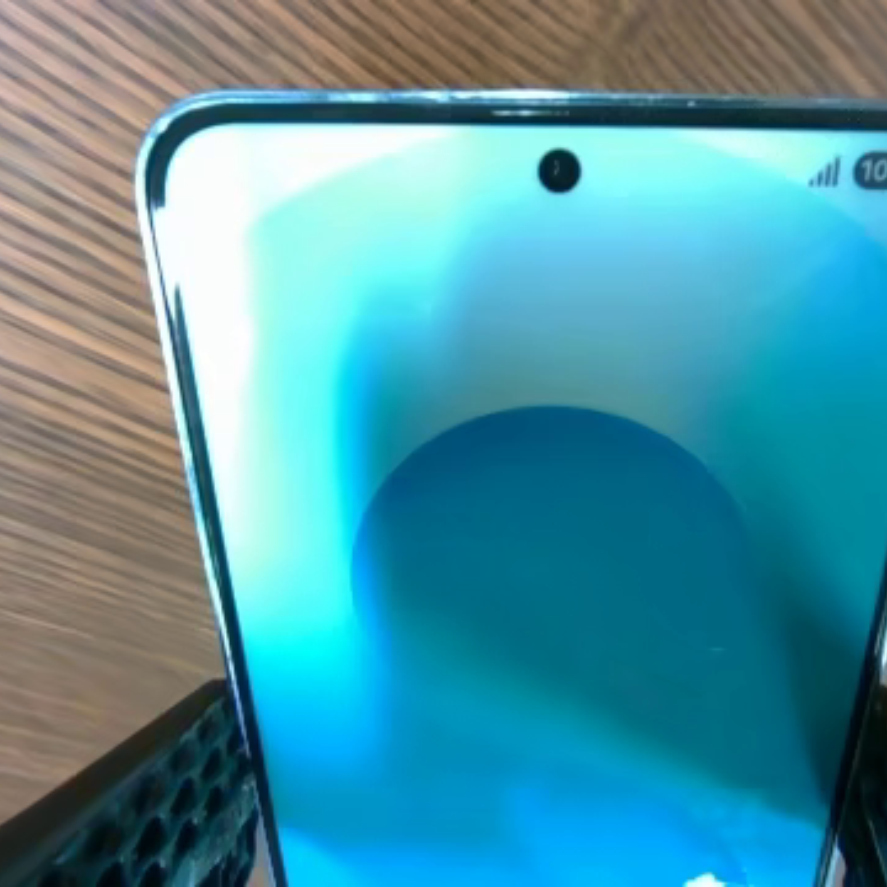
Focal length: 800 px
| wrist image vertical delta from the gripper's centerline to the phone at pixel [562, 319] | 0.052 metres up. |
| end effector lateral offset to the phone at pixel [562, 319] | 0.002 metres to the right. |
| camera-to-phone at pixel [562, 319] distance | 0.069 metres. |
